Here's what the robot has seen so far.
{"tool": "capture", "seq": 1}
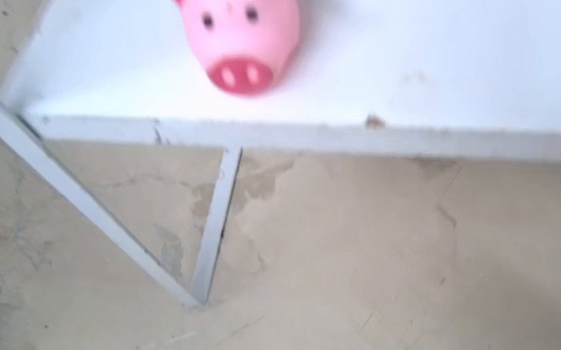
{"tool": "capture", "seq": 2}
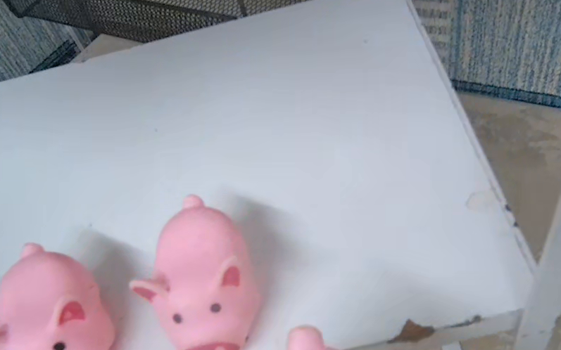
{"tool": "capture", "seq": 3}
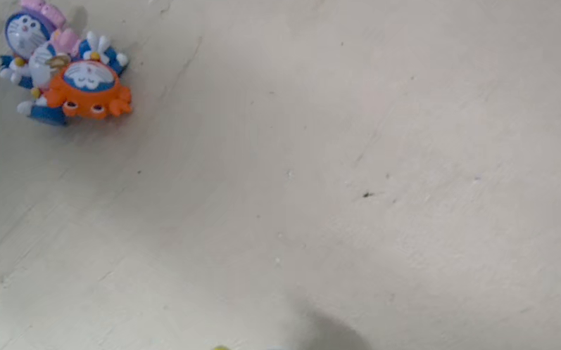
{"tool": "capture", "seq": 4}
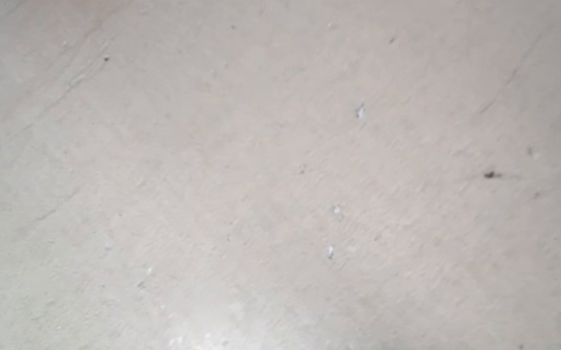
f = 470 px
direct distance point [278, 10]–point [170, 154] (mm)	52
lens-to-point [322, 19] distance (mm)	146
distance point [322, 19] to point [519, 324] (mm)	96
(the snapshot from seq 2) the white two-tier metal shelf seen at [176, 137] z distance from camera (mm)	225
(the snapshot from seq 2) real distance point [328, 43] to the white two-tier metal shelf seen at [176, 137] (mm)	85
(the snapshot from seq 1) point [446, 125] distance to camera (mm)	125
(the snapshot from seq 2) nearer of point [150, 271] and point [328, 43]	point [150, 271]
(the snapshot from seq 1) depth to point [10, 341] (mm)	306
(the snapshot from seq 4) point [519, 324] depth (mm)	102
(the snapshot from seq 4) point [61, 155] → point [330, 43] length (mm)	97
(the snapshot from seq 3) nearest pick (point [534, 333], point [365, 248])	point [534, 333]
